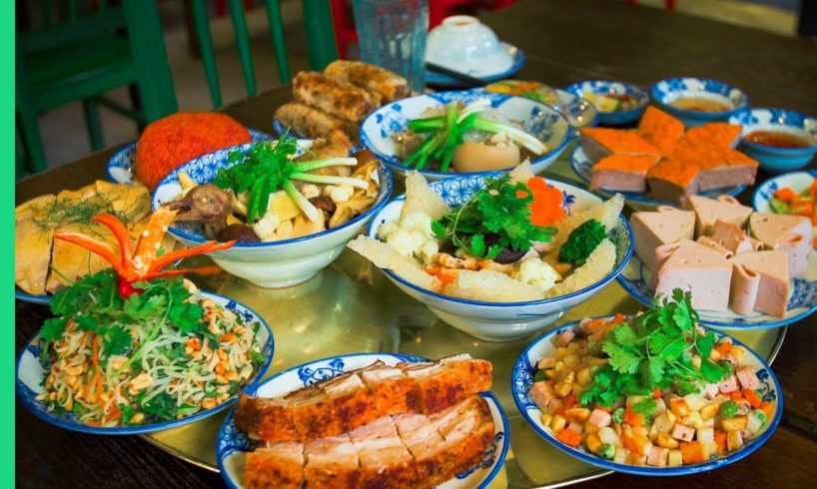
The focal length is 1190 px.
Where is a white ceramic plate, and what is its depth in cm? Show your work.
Location: (536, 423)
Endpoints: (512, 393), (776, 427)
Size in pixels = √((776 - 512)² + (427 - 393)²) = 266 px
Real size ≈ 17.6 cm
Depth = focal length × real size / size in pixels = 1190 × 17.6 / 266 = 78.7 cm
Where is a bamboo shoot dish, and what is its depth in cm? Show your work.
Location: (280, 192)
Endpoints: (170, 208), (378, 176)
Size in pixels = √((378 - 170)² + (208 - 176)²) = 210 px
Real size ≈ 16.5 cm
Depth = focal length × real size / size in pixels = 1190 × 16.5 / 210 = 93.5 cm
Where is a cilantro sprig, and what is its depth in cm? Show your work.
Location: (655, 354)
Endpoints: (579, 396), (711, 332)
Size in pixels = √((711 - 579)² + (396 - 332)²) = 147 px
Real size ≈ 9.5 cm
Depth = focal length × real size / size in pixels = 1190 × 9.5 / 147 = 76.9 cm
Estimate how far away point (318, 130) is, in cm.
112.3
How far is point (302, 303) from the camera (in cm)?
92.9
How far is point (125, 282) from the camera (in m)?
0.786
